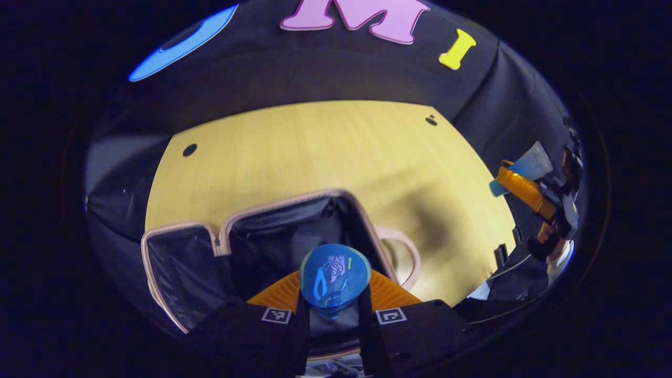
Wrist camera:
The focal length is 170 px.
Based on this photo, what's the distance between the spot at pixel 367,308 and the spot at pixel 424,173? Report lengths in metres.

0.424 m

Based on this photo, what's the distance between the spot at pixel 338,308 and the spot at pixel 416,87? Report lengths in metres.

0.733 m

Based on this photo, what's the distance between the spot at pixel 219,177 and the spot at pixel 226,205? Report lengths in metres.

0.088 m

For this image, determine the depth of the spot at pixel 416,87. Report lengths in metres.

0.469 m

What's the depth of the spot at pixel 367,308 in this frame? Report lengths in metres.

0.072 m

